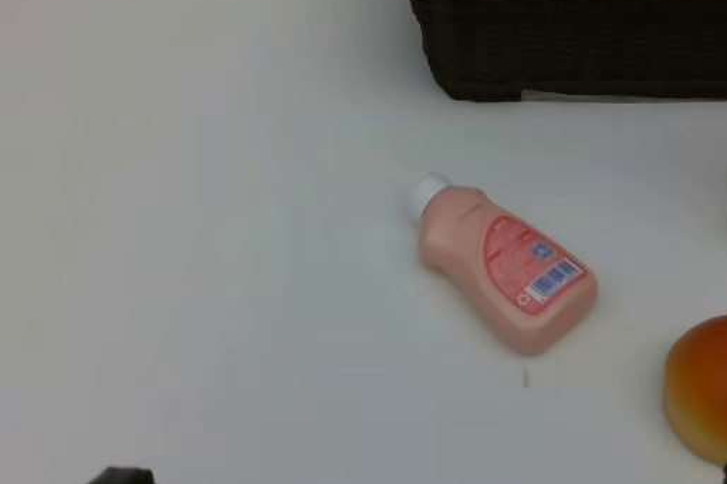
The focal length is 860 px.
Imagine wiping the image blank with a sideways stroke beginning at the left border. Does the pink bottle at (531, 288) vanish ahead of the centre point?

no

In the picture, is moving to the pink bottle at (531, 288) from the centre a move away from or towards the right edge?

towards

